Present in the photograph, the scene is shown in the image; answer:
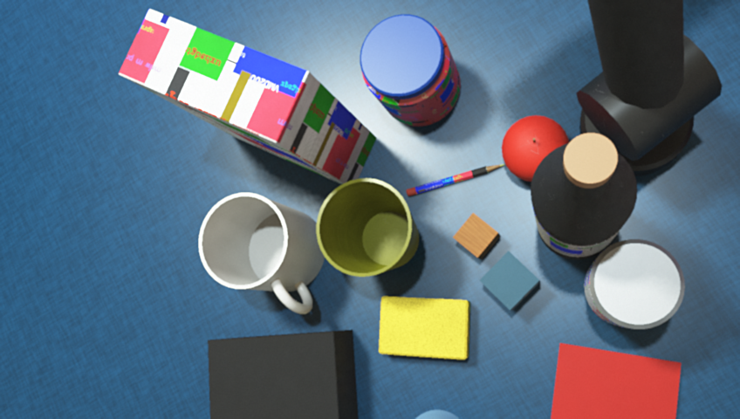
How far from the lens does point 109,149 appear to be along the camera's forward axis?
2.771 feet

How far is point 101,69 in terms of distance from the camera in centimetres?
86.4

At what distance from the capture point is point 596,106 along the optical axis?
0.572 meters

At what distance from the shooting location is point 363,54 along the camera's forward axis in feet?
2.171

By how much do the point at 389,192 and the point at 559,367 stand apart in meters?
0.238

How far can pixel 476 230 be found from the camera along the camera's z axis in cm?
68.3

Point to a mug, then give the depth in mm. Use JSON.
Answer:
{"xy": [257, 246], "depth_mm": 771}

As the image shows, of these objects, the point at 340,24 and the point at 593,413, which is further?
the point at 340,24

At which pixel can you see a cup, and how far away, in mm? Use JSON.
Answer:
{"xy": [366, 228], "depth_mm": 742}

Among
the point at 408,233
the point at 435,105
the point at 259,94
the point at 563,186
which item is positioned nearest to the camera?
the point at 563,186

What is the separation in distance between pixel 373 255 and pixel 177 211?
0.801 ft

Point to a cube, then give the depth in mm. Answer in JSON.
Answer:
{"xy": [476, 236], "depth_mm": 682}

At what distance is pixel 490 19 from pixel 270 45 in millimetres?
254

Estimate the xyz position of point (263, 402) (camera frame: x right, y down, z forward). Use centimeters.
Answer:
(-10.4, 19.0, 67.8)

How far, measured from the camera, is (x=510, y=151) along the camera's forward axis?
0.665 meters

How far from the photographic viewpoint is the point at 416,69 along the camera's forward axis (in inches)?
25.43

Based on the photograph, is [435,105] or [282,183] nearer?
[435,105]

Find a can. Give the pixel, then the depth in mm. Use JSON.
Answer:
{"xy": [634, 285], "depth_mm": 566}

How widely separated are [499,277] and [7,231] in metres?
0.615

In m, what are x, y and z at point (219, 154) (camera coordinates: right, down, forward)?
(-0.175, -0.065, 0.805)

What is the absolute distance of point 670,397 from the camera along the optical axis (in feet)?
2.104
